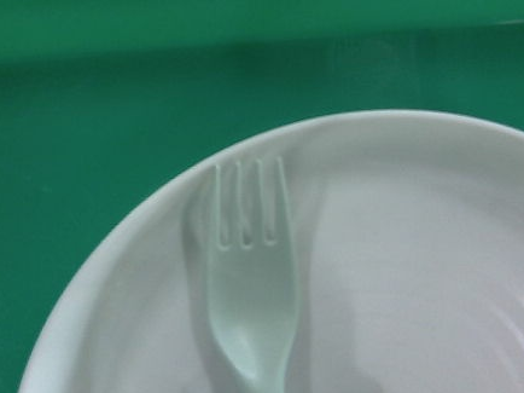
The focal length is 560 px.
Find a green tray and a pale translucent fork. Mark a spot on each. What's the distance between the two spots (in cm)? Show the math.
Green tray: pixel (47, 71), depth ≈ 15.2 cm
Pale translucent fork: pixel (251, 282), depth ≈ 14.8 cm
Gap across the image ≈ 7.9 cm
Depth gap = 15.2 - 14.8 = 0.4 cm
Distance = √(gap across the image² + depth gap²) = √(7.9² + 0.4²) = 7.9 cm
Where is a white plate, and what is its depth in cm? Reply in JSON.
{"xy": [464, 247], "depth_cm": 15.2}
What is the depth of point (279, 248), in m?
0.148
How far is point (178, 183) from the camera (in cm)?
13.9
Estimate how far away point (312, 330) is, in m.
0.151
